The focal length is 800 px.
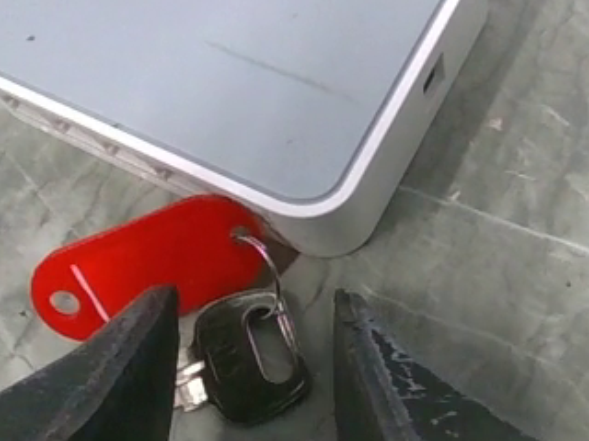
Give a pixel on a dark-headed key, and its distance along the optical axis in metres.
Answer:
[251,362], 0.154 metres

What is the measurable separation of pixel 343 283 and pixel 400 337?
0.051 feet

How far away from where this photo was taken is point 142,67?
0.162 meters

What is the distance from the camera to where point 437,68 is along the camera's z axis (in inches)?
6.11

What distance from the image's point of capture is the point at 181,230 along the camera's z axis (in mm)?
153

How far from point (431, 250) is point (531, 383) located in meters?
0.031

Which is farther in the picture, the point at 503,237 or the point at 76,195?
the point at 76,195

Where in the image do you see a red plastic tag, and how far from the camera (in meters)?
(133, 261), 0.154 meters

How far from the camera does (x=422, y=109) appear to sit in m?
0.158

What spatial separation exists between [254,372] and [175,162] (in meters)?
0.043

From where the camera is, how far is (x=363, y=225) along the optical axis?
155 mm

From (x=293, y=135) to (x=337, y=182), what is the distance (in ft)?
0.043

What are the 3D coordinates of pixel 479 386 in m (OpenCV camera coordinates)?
(0.034, 0.030, 0.146)

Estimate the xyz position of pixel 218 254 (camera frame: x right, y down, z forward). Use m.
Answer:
(-0.015, 0.007, 0.155)

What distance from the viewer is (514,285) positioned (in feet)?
0.495

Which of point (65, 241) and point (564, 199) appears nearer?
point (564, 199)

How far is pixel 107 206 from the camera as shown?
178 millimetres

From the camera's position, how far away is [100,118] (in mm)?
160
